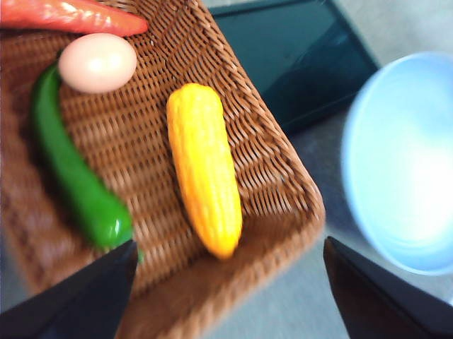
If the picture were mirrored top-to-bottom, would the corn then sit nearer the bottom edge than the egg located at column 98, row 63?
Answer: no
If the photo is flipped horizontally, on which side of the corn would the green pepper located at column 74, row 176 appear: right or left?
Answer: right
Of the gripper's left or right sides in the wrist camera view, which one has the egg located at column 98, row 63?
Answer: left
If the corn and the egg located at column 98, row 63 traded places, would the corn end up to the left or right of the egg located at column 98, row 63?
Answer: left
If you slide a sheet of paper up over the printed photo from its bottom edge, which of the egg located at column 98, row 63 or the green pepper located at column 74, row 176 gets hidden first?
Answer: the green pepper
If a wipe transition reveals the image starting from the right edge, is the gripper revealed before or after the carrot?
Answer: before
